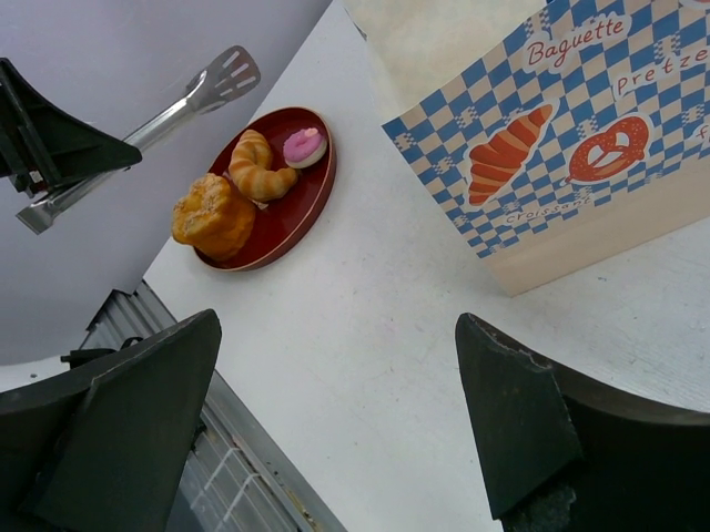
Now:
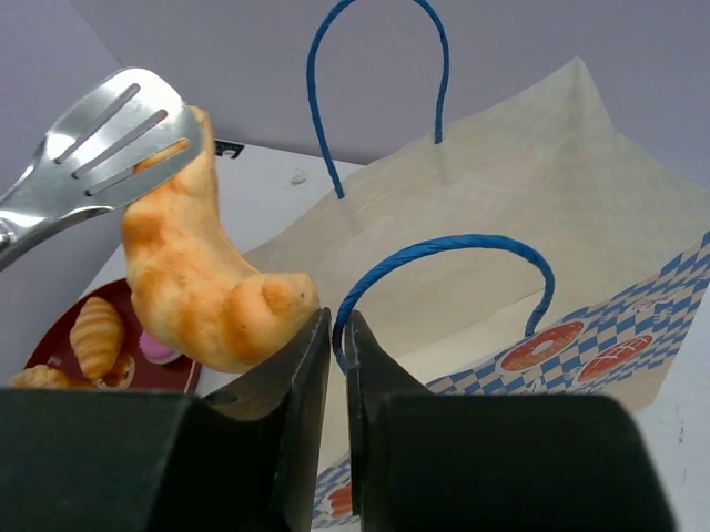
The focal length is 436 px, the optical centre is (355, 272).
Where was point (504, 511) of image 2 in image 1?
on the gripper
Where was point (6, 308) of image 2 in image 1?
[186, 142]
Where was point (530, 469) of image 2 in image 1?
on the gripper
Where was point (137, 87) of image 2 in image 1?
out of view
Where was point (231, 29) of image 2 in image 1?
out of view
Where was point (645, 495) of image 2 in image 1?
on the gripper
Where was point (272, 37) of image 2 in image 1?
out of view
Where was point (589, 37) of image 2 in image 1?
out of view
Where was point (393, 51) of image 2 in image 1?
out of view
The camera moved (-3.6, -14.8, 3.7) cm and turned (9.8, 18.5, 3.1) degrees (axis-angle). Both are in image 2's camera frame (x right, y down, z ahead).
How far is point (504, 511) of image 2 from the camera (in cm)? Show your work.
Match in image 1: it moves with the camera, so can't triangulate
Depth ≈ 2.9 cm
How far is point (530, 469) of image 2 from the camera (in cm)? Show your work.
Match in image 1: it moves with the camera, so can't triangulate
Depth ≈ 3.0 cm
